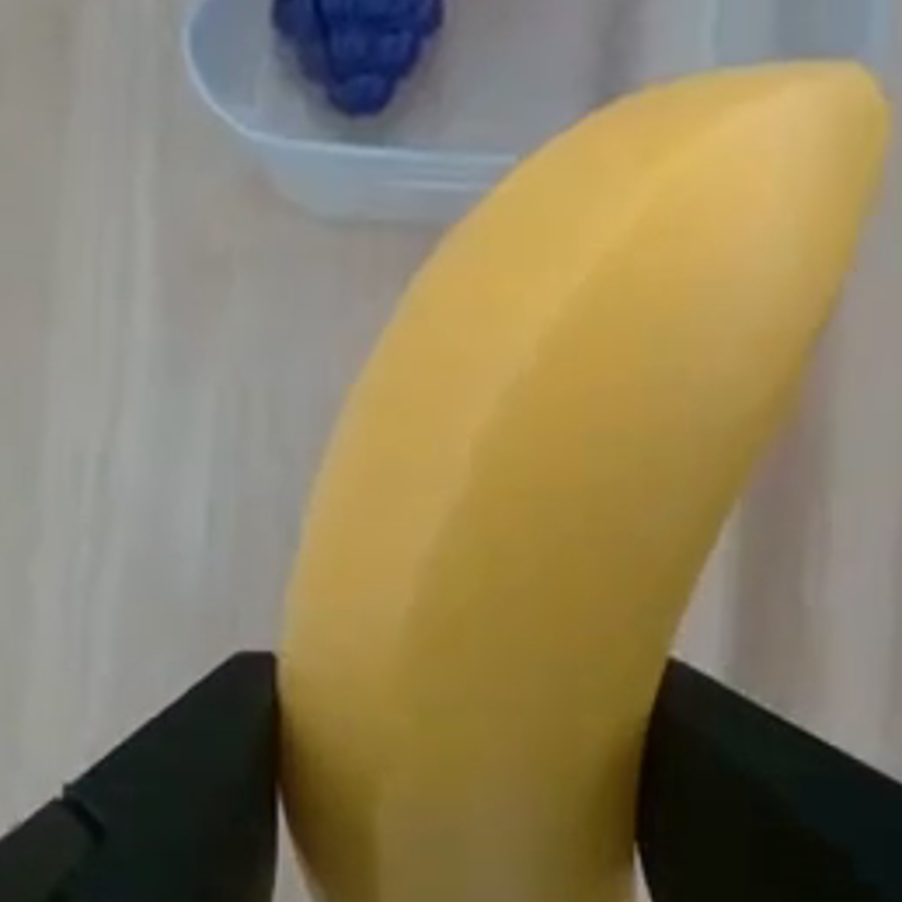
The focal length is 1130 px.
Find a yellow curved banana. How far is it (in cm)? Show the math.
Pixel: (569, 402)
Edges: (320, 475), (694, 573)
Size in pixels = √((694 - 320)² + (573 - 475)²) = 387 px
Actual size ≈ 3.2 cm
Distance from the camera = focal length · actual size / size in pixels = 1130 · 3.2 / 387 = 9.3 cm
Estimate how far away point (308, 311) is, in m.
0.305
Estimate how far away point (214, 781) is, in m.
0.079
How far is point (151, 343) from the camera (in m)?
0.304
